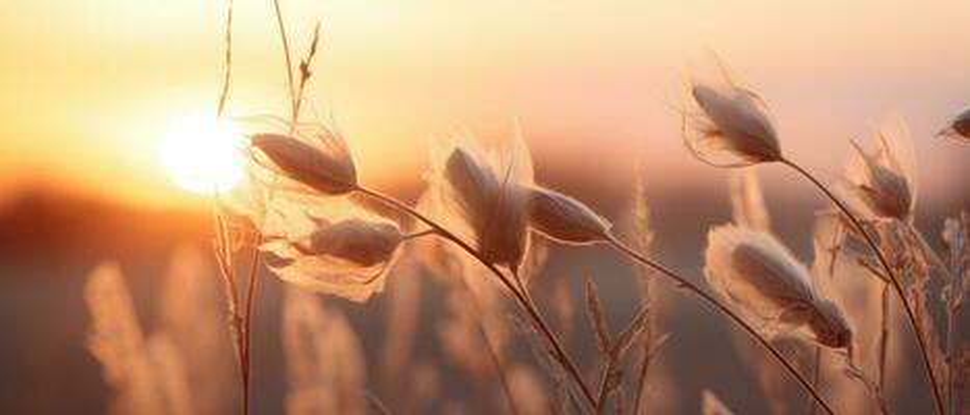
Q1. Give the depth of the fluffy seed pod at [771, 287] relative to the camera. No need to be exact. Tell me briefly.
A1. 0.59 m from the camera.

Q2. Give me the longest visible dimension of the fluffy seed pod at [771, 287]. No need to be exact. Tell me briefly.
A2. Estimated 0.04 m.

